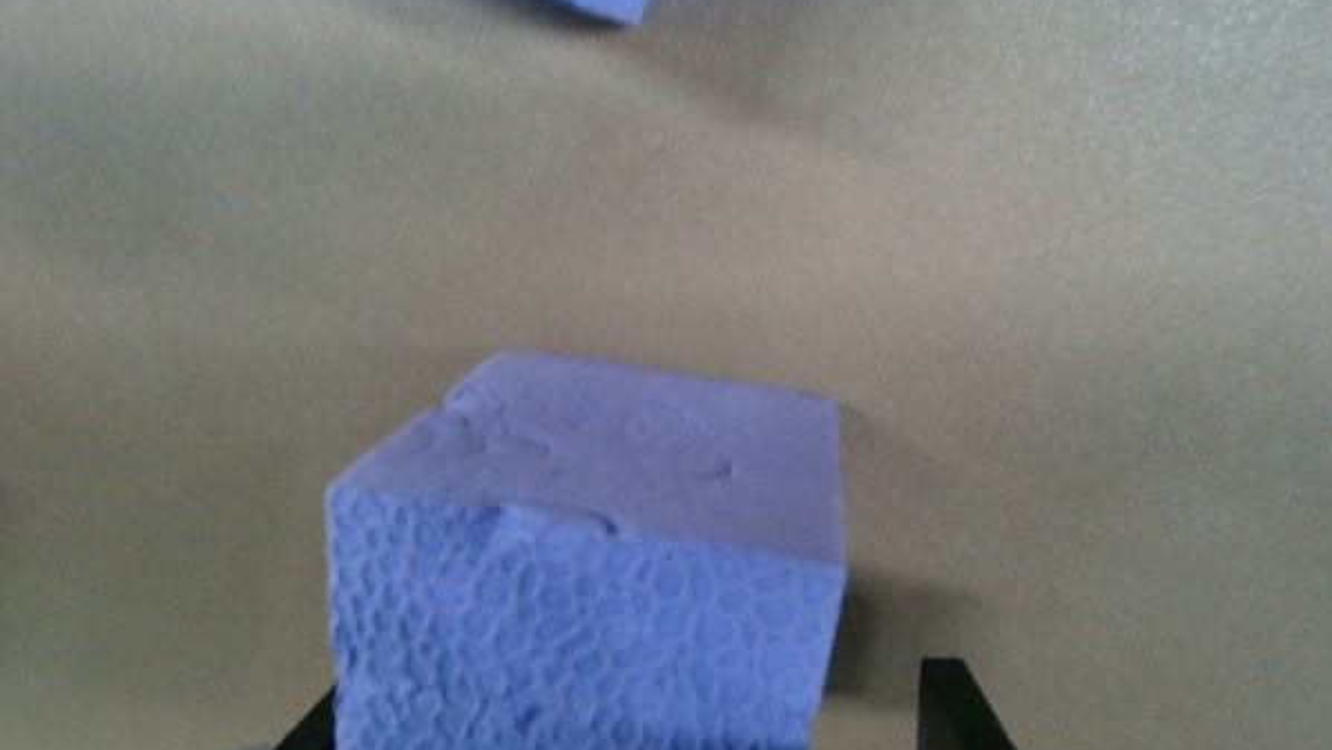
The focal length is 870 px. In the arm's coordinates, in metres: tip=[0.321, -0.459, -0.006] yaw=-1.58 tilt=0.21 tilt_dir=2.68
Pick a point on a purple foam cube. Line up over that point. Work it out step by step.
Purple foam cube: pixel (592, 570)
Where the gripper would land: (669, 689)
Gap right in the image ~ 0.002 m
Gap up in the image ~ 0.059 m
Image right, in the arm's axes = (cos(yaw), sin(yaw)) = (cos(-1.58), sin(-1.58)) = (-0.009, -1.000)
Image up, in the arm's axes = (-sin(yaw), cos(yaw)) = (1.000, -0.009)
Move = gap right * image right + gap up * image up = 0.002 * (-0.009, -1.000) + 0.059 * (1.000, -0.009) = (0.059, -0.003) m
New position = tip + move = (0.321, -0.459) + (0.059, -0.003) = (0.380, -0.462) m
Distance to move = sqrt(0.059**2 + (-0.003)**2) = 0.059 m
Already lined up (within 0.02 m)? 0.059 >= 0.02, so no
